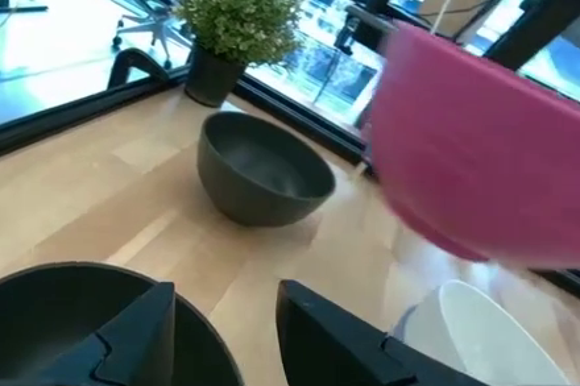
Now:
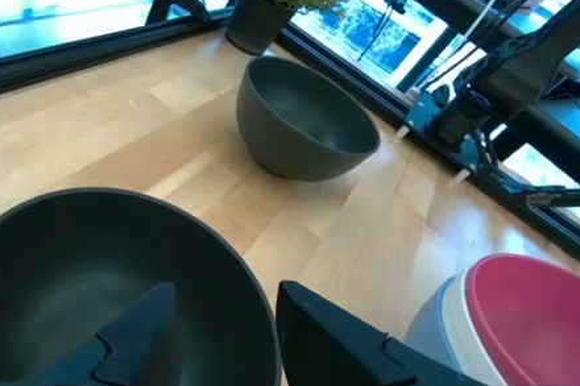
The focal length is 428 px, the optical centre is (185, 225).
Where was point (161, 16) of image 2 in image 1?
[121, 79]
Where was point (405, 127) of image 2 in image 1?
[363, 163]
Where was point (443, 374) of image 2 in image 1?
on the gripper
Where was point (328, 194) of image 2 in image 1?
[294, 236]
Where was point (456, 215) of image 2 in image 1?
[421, 245]
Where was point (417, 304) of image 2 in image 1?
hidden
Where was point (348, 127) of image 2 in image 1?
[305, 173]
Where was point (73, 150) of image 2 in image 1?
[40, 220]
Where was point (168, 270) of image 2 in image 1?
hidden
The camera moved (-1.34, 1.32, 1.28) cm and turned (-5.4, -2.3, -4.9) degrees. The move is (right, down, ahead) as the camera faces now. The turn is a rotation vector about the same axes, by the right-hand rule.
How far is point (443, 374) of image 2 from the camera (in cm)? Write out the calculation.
Match in image 1: it moves with the camera, so can't triangulate
Estimated depth ≈ 6.1 cm
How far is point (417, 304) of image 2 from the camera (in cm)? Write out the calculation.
Match in image 1: hidden, so can't triangulate
Estimated depth ≈ 40.6 cm
